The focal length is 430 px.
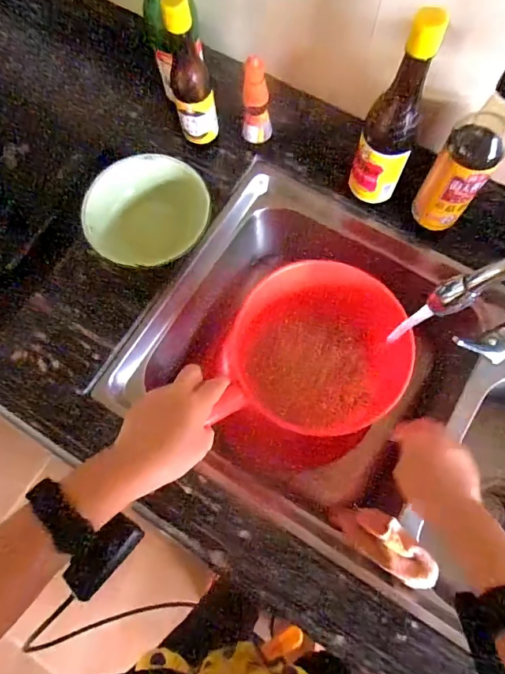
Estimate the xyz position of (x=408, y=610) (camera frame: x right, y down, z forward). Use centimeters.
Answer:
(17.8, 31.1, 49.2)

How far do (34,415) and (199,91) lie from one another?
1.567 feet

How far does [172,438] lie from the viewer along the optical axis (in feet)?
1.36

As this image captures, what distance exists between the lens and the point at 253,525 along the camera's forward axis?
0.53 m

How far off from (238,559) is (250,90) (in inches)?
23.28

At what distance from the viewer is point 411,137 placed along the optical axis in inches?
19.68

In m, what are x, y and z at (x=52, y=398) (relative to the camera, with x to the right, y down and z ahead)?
(-0.263, 0.080, 0.577)

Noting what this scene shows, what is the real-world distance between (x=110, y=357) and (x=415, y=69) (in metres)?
0.49

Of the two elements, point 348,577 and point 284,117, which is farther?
point 284,117

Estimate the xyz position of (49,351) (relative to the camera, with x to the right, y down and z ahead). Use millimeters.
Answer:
(-274, 19, 592)

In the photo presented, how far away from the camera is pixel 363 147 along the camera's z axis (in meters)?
0.53

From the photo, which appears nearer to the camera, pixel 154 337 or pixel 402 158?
pixel 402 158

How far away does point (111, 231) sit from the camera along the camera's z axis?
1.965 feet

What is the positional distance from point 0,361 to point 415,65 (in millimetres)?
611

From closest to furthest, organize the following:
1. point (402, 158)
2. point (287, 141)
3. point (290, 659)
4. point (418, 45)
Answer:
1. point (418, 45)
2. point (290, 659)
3. point (402, 158)
4. point (287, 141)

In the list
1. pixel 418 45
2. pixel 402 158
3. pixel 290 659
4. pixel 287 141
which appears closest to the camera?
pixel 418 45

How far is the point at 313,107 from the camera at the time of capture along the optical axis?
0.63 meters

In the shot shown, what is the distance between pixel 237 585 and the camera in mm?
508

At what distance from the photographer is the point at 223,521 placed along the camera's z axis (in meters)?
0.53

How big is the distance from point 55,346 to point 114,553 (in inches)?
12.36

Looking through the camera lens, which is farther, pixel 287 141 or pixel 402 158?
pixel 287 141

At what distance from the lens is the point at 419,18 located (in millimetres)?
392

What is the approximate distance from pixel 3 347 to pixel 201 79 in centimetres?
44.3
